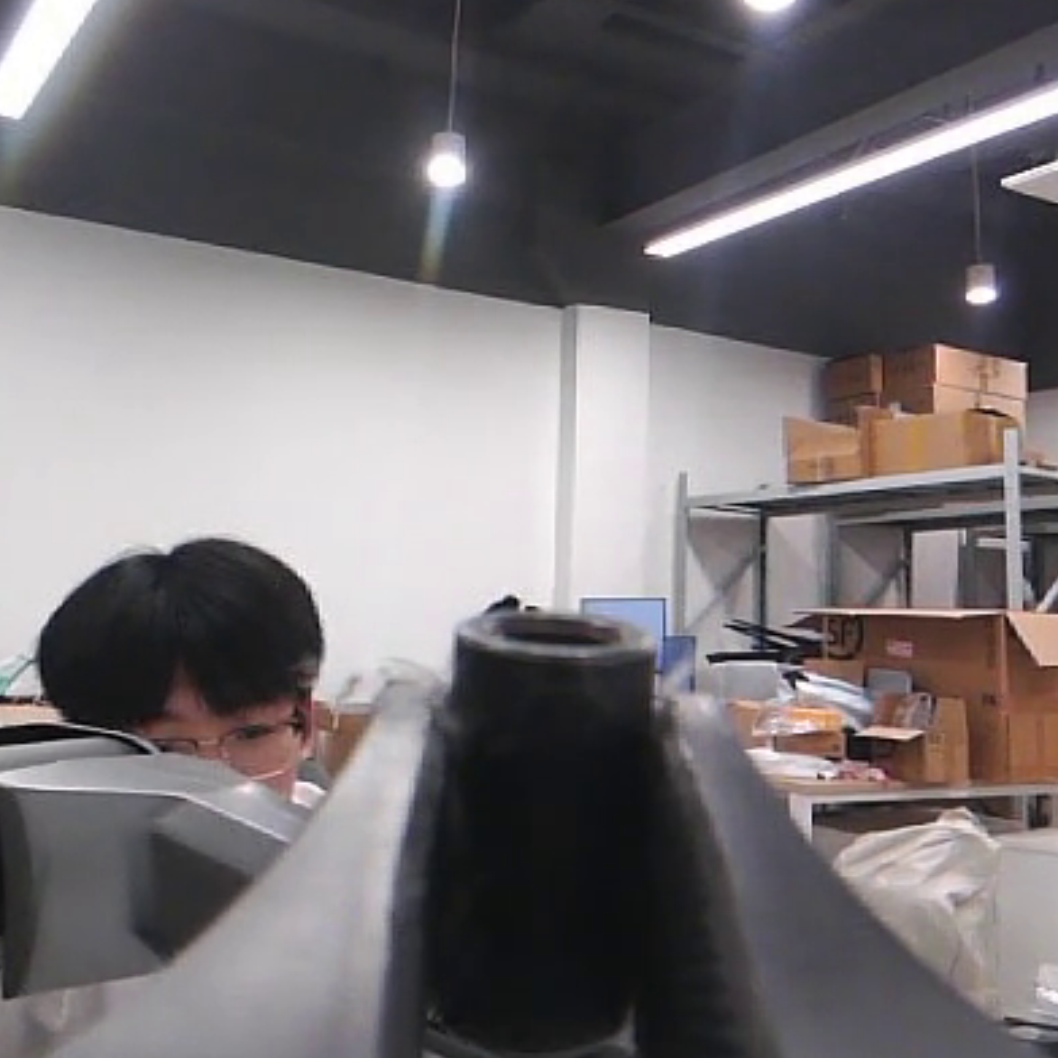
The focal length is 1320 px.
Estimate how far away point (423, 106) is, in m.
4.652
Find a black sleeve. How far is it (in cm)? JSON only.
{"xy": [537, 856], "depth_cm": 11.1}
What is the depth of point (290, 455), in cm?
410.5
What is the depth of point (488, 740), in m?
0.113
